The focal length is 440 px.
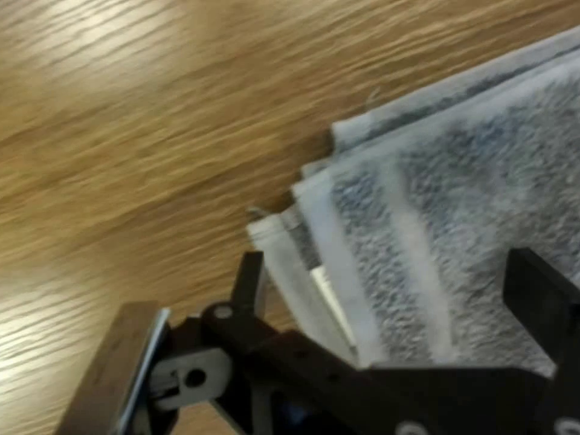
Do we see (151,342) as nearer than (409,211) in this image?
Yes

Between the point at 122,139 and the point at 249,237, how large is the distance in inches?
2.33

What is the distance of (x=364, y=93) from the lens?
161 millimetres

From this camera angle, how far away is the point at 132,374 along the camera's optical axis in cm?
9.1

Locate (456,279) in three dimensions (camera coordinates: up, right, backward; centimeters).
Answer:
(-2.5, 6.8, -17.8)

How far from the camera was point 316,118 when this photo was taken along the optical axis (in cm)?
16.4

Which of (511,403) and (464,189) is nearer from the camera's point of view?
(511,403)

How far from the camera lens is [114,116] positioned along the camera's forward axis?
0.541ft

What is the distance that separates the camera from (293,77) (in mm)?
160

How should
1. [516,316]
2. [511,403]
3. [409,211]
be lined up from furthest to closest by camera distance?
[409,211] → [516,316] → [511,403]

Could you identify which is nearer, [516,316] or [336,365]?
[336,365]

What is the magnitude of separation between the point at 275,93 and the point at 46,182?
0.093 metres

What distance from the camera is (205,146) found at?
0.168 m

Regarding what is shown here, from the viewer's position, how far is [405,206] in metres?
0.169

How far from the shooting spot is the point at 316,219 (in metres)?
0.170

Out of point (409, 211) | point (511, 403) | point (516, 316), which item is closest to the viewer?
point (511, 403)

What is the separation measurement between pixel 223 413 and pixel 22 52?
0.139m

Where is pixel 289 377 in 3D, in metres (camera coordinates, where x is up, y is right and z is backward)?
(-0.030, 0.000, -0.084)

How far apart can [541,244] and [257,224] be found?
113 millimetres

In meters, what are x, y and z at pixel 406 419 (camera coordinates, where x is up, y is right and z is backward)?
(-0.032, 0.019, -0.070)

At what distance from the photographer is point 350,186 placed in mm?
167

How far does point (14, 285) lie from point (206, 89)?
112 mm

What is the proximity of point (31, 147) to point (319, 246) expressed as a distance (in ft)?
0.372
